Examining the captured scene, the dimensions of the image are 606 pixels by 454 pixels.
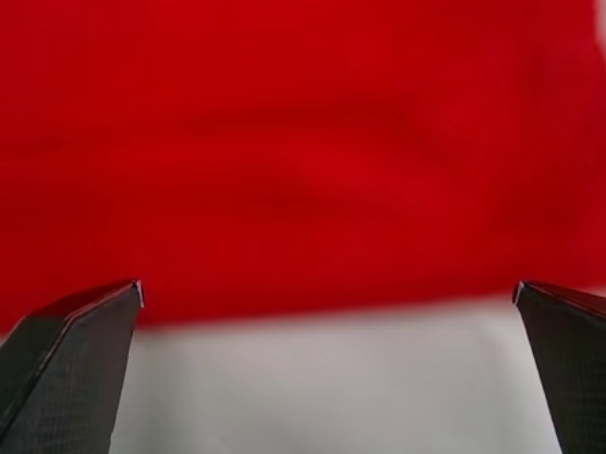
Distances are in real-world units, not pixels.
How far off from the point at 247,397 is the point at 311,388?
0.014 metres

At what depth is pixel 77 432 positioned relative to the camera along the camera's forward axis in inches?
2.75

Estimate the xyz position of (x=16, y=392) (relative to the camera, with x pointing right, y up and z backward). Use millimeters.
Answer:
(-32, -19, -59)

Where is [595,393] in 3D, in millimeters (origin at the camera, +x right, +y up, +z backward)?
(41, -23, -74)

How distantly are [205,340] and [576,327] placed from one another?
0.236 feet

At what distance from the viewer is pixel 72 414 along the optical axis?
6.8 centimetres

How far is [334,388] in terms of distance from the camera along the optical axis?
0.364ft

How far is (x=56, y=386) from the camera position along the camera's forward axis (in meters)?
0.065

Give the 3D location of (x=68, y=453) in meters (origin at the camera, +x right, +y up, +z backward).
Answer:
(-0.030, -0.029, -0.067)

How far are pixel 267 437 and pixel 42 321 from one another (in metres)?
0.057

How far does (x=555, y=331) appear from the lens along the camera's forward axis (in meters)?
0.085

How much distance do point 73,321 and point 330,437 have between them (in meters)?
0.060

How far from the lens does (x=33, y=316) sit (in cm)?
7.2

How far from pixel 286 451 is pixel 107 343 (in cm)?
4.7

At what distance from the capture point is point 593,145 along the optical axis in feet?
0.406

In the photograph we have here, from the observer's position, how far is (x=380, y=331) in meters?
0.112

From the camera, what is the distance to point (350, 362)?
0.367ft
